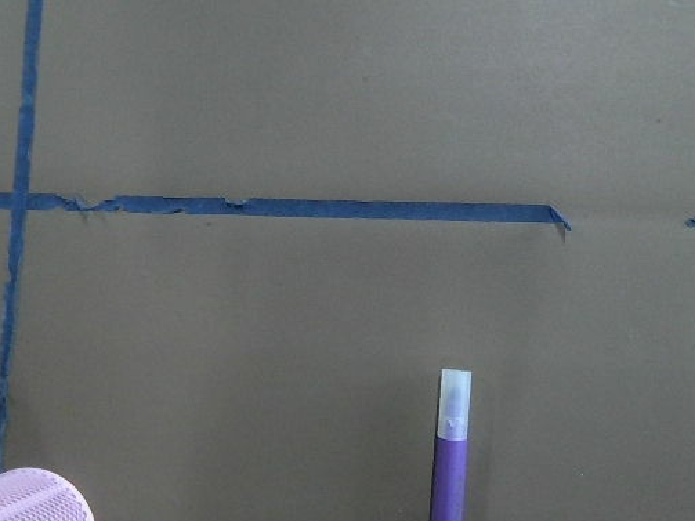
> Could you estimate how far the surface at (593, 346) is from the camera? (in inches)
13.1 inches
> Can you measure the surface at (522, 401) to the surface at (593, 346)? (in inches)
1.9 inches
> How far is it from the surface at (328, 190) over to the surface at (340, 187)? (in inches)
0.3 inches
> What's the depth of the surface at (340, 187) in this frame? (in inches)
14.2 inches
